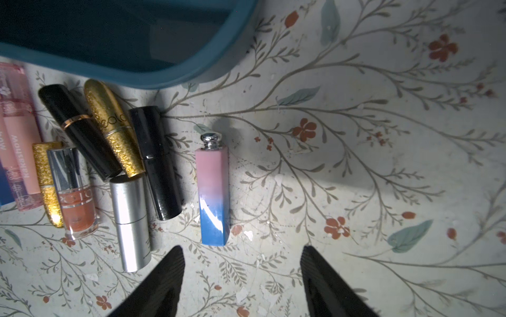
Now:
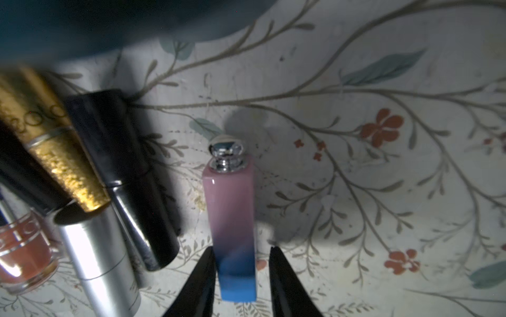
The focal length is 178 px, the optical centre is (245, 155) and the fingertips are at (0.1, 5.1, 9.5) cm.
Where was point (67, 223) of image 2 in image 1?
[117, 182]
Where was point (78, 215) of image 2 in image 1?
[123, 179]
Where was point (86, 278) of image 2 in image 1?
[121, 223]
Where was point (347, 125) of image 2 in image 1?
[284, 128]
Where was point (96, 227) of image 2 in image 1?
[132, 188]
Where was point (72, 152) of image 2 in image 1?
[127, 140]
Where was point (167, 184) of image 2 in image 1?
[178, 166]
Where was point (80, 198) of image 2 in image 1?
[127, 167]
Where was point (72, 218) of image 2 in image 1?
[120, 180]
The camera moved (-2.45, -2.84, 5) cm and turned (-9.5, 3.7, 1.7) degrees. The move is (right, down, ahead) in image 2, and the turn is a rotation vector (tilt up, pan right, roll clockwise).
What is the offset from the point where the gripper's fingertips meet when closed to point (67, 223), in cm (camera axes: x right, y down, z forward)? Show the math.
Match in image 1: (117, 182)
Lens distortion: small
With the camera's turn undone = (117, 182) rotated by (9.5, -3.7, -1.7) degrees = (101, 157)
Parallax in y = 157 − 223 = -66 px
Pixels from centre = 157 − 155 = 2 px
Depth = (focal length × move down − pixels from centre × move ahead) ÷ parallax = (178 × (-2.84) − 2 × 5) ÷ (-66) = (-505.52 − 10) ÷ (-66) = -515.52 ÷ (-66) = 7.8 cm
Right of the camera ≈ -7.8 cm
Down from the camera ≈ 2.8 cm
From the fingertips = (right, down, depth) − fingertips = (-7.8, 2.8, 7.8) − (0.1, 5.1, 9.5) = (-7.9, -2.3, -1.7) cm
Is that point where the fingertips would close? no
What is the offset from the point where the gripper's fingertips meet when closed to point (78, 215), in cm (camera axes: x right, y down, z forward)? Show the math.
Match in image 1: (123, 179)
Lens distortion: small
With the camera's turn undone = (123, 179) rotated by (9.5, -3.7, -1.7) degrees = (107, 154)
Parallax in y = 154 − 215 = -61 px
Pixels from centre = 154 − 155 = -1 px
Depth = (focal length × move down − pixels from centre × move ahead) ÷ parallax = (178 × (-2.84) − (-1) × 5) ÷ (-61) = (-505.52 − (-5)) ÷ (-61) = -500.52 ÷ (-61) = 8.2 cm
Right of the camera ≈ -7.7 cm
Down from the camera ≈ 2.6 cm
From the fingertips = (right, down, depth) − fingertips = (-7.7, 2.6, 8.2) − (0.1, 5.1, 9.5) = (-7.8, -2.5, -1.3) cm
Is that point where the fingertips would close? no
